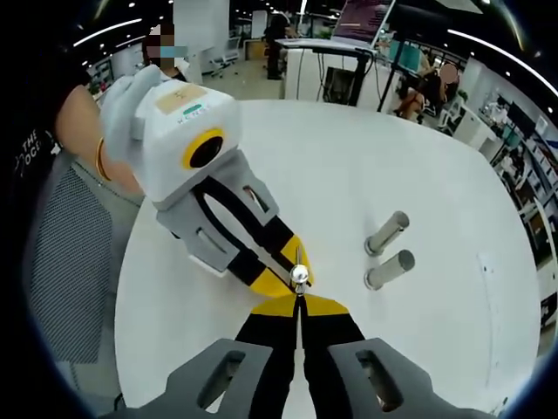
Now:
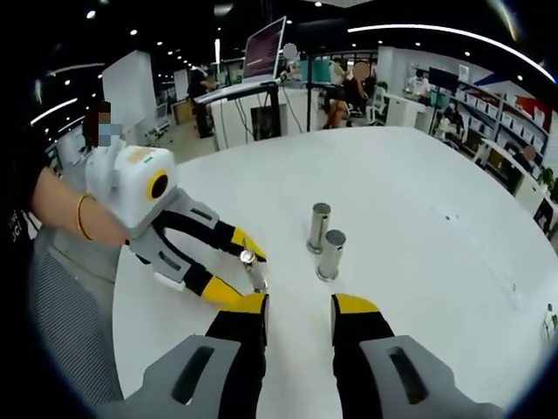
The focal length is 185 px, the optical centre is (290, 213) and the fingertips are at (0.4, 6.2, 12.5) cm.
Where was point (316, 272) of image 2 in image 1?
[364, 275]
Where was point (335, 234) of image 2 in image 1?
[407, 255]
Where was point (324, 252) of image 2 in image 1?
[381, 261]
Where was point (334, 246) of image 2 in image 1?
[400, 267]
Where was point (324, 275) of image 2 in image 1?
[370, 282]
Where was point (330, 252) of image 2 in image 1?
[391, 267]
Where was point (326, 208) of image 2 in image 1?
[406, 221]
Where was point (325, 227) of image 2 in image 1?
[395, 237]
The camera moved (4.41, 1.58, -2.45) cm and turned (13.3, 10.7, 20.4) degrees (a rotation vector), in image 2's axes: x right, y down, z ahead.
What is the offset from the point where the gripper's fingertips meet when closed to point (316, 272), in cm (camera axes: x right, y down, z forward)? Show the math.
Same point in image 1: (364, 275)
Lens distortion: too large to triangulate
Depth ≈ 20.6 cm
Right of the camera ≈ 2.9 cm
Down from the camera ≈ 6.9 cm
From the fingertips = (right, down, depth) - fingertips = (2.9, 6.9, 20.6) - (0.4, 6.2, 12.5) = (2.5, 0.7, 8.1) cm
If I closed now, would that point be between the fingertips? no
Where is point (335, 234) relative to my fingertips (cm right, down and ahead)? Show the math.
Same point in image 1: (407, 255)
Lens distortion: too large to triangulate
Depth ≈ 16.4 cm
Right of the camera = (x - centre x) · depth / focal length = (335 - 290) · 16.4 / 185 = 4.0 cm
Down from the camera = (y - centre y) · depth / focal length = (234 - 213) · 16.4 / 185 = 1.9 cm
From the fingertips = (right, down, depth) - fingertips = (4.0, 1.9, 16.4) - (0.4, 6.2, 12.5) = (3.6, -4.3, 3.9) cm
If I closed now, would that point be between the fingertips? no
